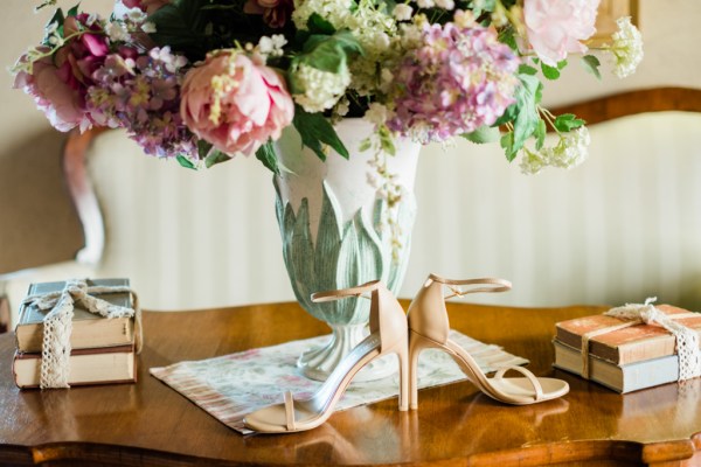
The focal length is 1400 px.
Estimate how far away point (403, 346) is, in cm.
167.5
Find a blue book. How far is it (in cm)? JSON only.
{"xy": [618, 373], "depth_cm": 175.9}
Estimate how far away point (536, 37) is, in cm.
158.4
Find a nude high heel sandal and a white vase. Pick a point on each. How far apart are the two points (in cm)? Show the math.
Nude high heel sandal: pixel (347, 367), depth ≈ 167.3 cm
White vase: pixel (342, 236), depth ≈ 175.3 cm
Offset across the image ≈ 15.6 cm
Depth offset = 175.3 − 167.3 = 8.0 cm
Distance = √(offset across the image² + depth offset²) = √(15.6² + 8.0²) = 17.5 cm
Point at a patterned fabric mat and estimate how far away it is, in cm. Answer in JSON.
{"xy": [279, 376], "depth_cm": 186.9}
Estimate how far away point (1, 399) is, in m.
1.799
